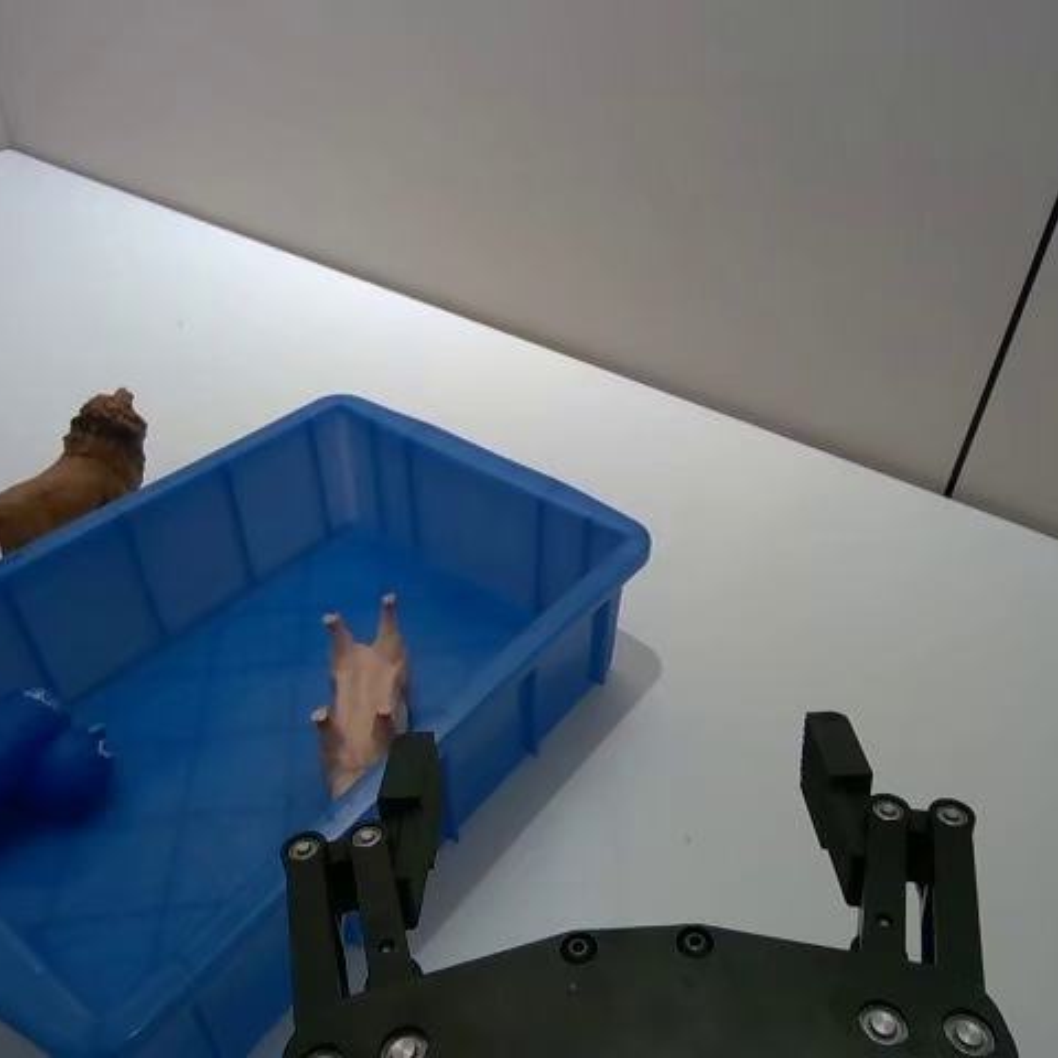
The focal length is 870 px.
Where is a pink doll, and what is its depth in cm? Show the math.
Pixel: (360, 697)
Endpoints: (329, 695), (408, 695)
Size in pixels = 408 - 329 = 79 px
True size ~ 3.0 cm
Distance = focal length * true size / size in pixels = 870 * 3.0 / 79 = 33.0 cm
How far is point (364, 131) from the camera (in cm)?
62.7
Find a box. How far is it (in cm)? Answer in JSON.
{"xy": [483, 461], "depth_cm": 37.3}
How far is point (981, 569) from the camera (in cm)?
45.7
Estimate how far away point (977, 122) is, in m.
0.415
